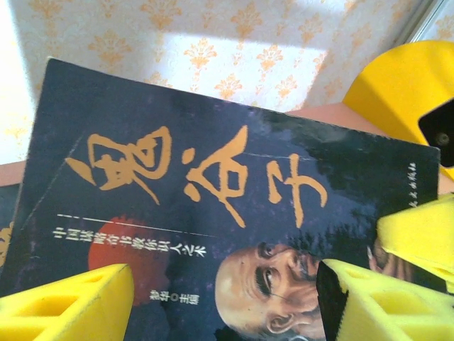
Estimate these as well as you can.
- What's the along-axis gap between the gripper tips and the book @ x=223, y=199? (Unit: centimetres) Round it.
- 5 cm
